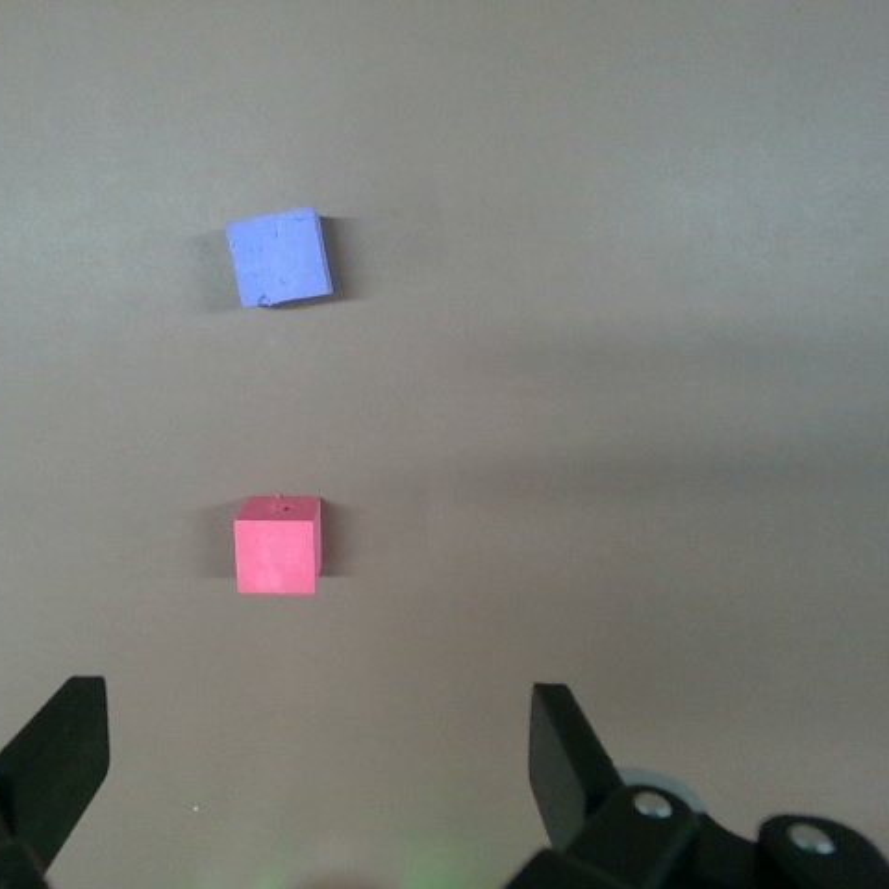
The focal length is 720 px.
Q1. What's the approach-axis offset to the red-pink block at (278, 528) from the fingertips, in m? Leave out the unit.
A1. 0.373

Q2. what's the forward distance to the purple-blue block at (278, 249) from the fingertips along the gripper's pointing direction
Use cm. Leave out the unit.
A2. 34.2

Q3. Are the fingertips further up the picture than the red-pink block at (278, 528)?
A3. no

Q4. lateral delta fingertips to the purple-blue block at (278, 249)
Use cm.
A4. 4.9 left

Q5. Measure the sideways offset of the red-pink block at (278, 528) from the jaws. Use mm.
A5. 55 left

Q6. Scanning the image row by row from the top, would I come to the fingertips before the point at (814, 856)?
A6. yes

